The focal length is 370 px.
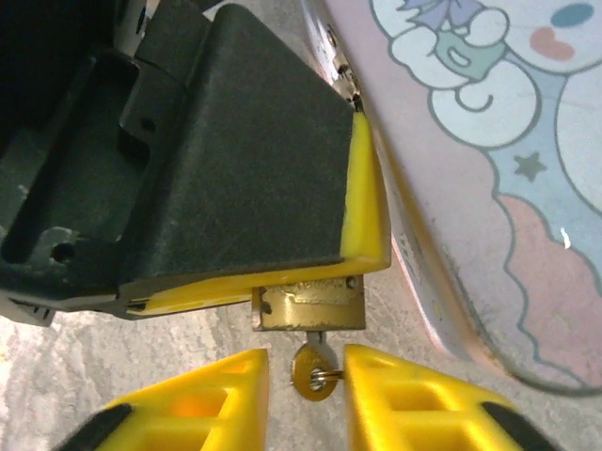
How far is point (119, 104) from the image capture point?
63 millimetres

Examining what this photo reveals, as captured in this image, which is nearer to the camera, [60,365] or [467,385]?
[467,385]

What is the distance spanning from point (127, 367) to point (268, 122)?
0.13m

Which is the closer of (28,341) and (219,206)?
(219,206)

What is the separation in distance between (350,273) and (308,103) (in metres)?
0.04

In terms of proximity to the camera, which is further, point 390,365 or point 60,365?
point 60,365

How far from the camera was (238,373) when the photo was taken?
76 mm

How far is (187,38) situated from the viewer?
70 millimetres

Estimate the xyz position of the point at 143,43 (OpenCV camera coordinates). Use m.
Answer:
(-0.029, -0.033, 0.066)

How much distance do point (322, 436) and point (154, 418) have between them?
0.09 meters

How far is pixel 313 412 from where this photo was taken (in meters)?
0.13

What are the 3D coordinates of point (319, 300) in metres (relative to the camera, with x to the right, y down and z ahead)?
(0.004, 0.017, 0.084)

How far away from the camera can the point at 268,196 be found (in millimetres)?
66

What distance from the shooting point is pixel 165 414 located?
0.07 m

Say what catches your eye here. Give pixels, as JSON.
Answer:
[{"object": "key", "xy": [313, 372]}, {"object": "padlock", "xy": [308, 306]}]

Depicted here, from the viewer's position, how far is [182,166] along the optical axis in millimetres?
61

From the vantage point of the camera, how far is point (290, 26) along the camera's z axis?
186 millimetres

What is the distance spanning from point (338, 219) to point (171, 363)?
109 mm
